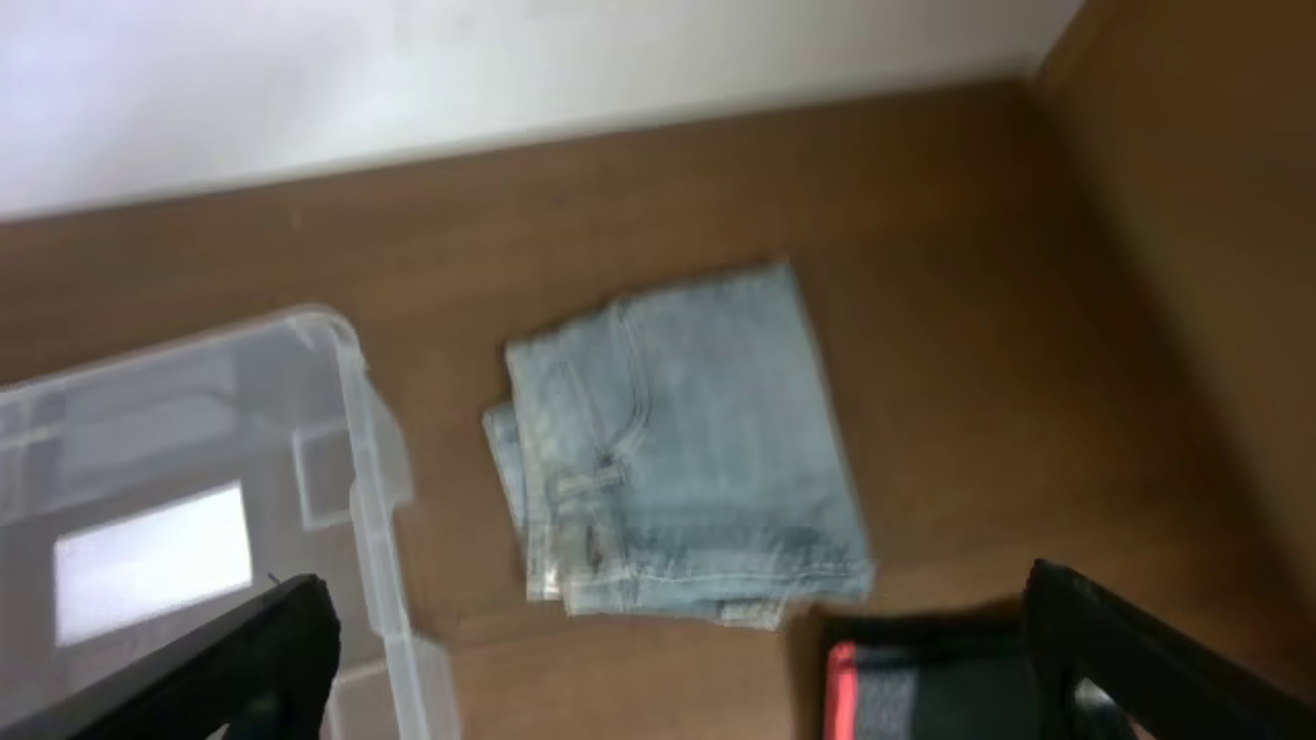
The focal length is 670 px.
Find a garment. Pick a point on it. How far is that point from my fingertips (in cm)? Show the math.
Where the fingertips would meet: pixel (650, 612), depth ≈ 9.5 cm
Garment: pixel (669, 461), depth ≈ 45.0 cm
Ahead = object depth - fingertip depth = 45.0 - 9.5 = 35.5 cm
Right of the fingertips ≈ 1.2 cm
Down from the fingertips ≈ 2.8 cm
Total distance = √(ahead² + right² + down²) = √(35.5² + 1.2² + 2.8²) = 35.6 cm
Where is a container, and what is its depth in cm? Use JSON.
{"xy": [208, 473], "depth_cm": 47.4}
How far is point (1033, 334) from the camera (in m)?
0.54
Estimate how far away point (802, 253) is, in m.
0.56
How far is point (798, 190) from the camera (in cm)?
58.4
